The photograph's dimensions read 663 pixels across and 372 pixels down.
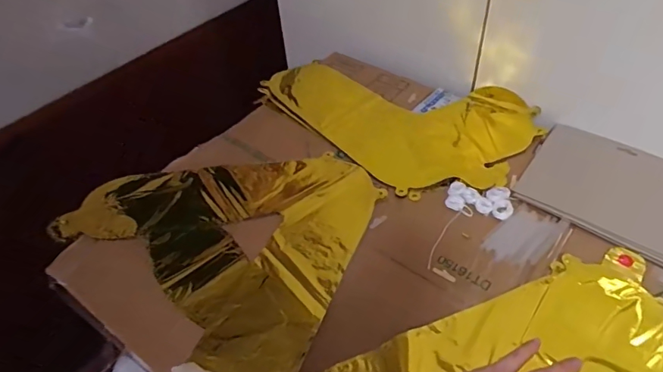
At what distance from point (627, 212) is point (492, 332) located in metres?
0.243

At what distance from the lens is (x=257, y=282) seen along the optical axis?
0.547 meters

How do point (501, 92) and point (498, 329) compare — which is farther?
point (501, 92)

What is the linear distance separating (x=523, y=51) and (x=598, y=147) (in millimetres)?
169

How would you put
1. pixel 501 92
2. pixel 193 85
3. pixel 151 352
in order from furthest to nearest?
pixel 193 85 → pixel 501 92 → pixel 151 352

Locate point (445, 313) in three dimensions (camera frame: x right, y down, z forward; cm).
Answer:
(12.1, 13.5, 50.4)

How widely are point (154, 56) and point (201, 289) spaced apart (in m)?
0.599

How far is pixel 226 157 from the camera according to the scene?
2.349 ft

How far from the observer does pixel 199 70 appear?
40.63 inches

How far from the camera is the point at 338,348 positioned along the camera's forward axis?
0.490 meters

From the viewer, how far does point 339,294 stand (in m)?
0.523

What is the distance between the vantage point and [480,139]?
0.687m

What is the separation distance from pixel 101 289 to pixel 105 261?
1.64 inches

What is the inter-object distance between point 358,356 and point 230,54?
79.1 cm

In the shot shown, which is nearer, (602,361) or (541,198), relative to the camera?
(602,361)

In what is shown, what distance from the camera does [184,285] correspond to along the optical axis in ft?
1.810

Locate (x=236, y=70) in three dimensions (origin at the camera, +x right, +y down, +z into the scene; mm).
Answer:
(-217, -263, 1082)

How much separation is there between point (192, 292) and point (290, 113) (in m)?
0.343

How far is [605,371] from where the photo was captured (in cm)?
45.9

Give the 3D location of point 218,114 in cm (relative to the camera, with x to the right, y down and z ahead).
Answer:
(-26.3, -16.6, 111.3)

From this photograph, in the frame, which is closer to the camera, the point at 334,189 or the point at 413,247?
the point at 413,247

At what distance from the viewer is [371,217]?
1.964 feet

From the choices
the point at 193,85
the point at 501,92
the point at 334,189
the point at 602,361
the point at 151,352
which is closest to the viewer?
the point at 602,361
